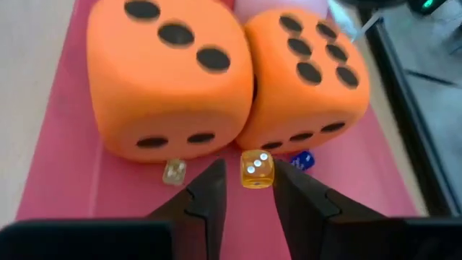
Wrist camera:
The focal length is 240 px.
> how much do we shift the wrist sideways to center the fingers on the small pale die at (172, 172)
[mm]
Left: 48 mm.
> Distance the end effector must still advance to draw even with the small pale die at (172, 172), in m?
0.039 m.
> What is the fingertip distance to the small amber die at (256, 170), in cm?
0.8 cm.
